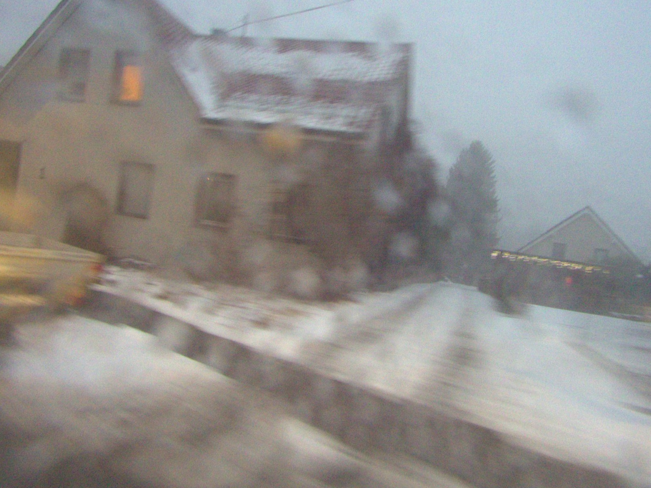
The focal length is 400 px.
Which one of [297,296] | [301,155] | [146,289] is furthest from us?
[297,296]

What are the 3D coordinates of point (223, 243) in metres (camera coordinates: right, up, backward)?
(-2.68, 0.01, -10.77)

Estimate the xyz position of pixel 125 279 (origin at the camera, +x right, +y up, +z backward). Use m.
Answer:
(-4.33, -0.76, -9.02)

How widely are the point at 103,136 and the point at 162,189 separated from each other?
2507 mm

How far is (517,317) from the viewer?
37.7 feet

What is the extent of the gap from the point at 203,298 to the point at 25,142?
30.6 ft

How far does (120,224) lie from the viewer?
1191 cm

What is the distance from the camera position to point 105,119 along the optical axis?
12080 millimetres

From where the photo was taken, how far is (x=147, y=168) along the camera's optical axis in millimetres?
11958

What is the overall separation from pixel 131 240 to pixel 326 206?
19.3 feet

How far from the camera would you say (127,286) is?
8.52m

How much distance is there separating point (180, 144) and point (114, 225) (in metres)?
3.02

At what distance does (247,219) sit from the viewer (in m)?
10.7

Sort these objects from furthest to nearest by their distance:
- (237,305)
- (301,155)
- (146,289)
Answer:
(146,289)
(237,305)
(301,155)

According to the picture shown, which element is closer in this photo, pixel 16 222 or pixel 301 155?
pixel 301 155

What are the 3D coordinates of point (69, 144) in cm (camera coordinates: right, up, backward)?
(-753, 281, -1247)

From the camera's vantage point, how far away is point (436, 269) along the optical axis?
112 feet

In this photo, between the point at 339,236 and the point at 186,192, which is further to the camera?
the point at 186,192

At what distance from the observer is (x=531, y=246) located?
36.3 m

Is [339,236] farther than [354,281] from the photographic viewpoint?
No

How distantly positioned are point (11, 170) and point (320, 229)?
12.1 metres

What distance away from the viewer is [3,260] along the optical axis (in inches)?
207

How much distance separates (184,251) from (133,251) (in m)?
1.71
